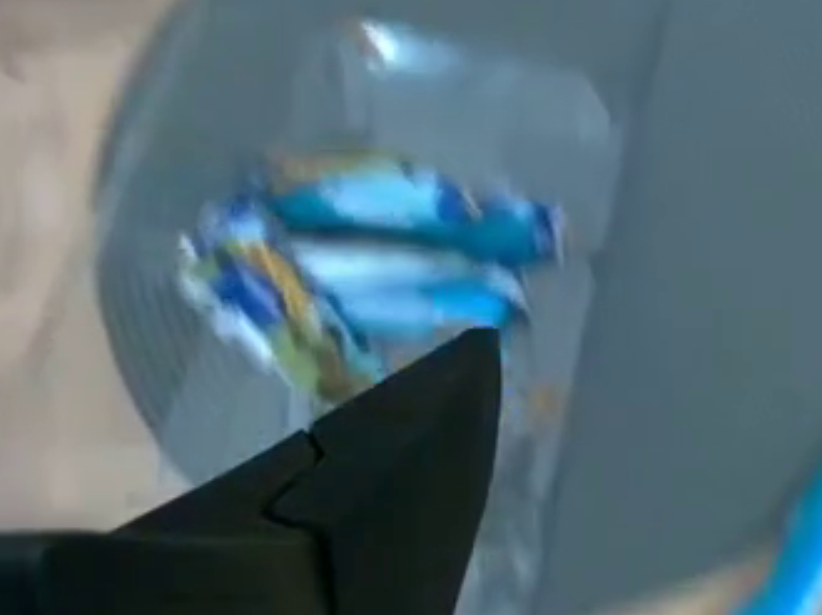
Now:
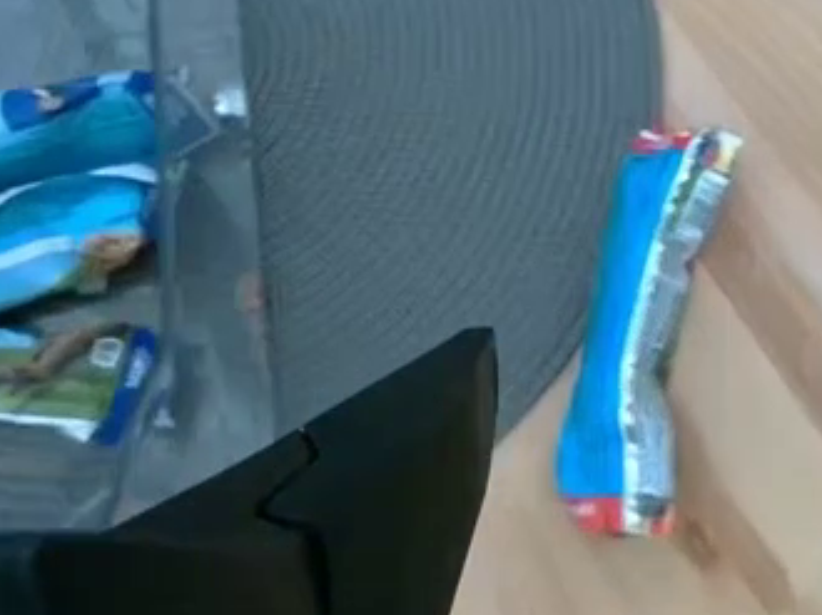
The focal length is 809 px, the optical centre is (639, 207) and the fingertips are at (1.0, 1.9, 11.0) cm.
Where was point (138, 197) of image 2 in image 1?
[502, 305]
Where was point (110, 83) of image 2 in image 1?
[519, 212]
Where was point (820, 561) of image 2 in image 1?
out of view
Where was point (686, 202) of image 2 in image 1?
out of view
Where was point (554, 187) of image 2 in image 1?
[789, 410]
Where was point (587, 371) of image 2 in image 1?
[770, 590]
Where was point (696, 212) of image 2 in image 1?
out of view
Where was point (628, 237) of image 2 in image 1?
out of view
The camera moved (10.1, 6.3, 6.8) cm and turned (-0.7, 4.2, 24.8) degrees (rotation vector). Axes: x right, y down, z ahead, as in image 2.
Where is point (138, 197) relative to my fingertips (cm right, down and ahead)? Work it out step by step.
In image 1: (502, 305)
Lens distortion: small
Without the rotation = (502, 305) rotated by (0.7, -4.2, -24.8) degrees = (495, 358)
Shift in x = 495 - 138 = 357 px
Pixels from centre = 495 - 639 = -144 px
Depth = (focal length × move right - pixels from centre × move ahead) / shift = (809 × 10.1 - (-144) × 6.8) / 357 = (8170.9 - (-979.2)) / 357 = 9150.1 / 357 = 25.6 cm
Right of the camera = (x - centre x) × depth / focal length = (138 - 639) × 25.6 / 809 = -15.9 cm
Down from the camera = (y - centre y) × depth / focal length = (197 - 207) × 25.6 / 809 = -0.3 cm
Offset = (right, down, depth) - fingertips = (-15.9, -0.3, 25.6) - (1.0, 1.9, 11.0) = (-16.9, -2.2, 14.6) cm
Would the fingertips close on that exact spot? no
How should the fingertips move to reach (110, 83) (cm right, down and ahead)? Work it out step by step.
In image 1: (519, 212)
Lens distortion: small
Without the rotation = (519, 212) rotated by (0.7, -4.2, -24.8) degrees = (471, 266)
Shift in x = 471 - 110 = 361 px
Pixels from centre = 471 - 639 = -168 px
Depth = (focal length × move right - pixels from centre × move ahead) / shift = (809 × 10.1 - (-168) × 6.8) / 361 = (8170.9 - (-1142.4)) / 361 = 9313.3 / 361 = 25.8 cm
Right of the camera ≈ -17.1 cm
Down from the camera ≈ -4.0 cm
Offset = (right, down, depth) - fingertips = (-17.1, -4.0, 25.8) - (1.0, 1.9, 11.0) = (-18.1, -5.9, 14.8) cm
Would the fingertips close on that exact spot? no
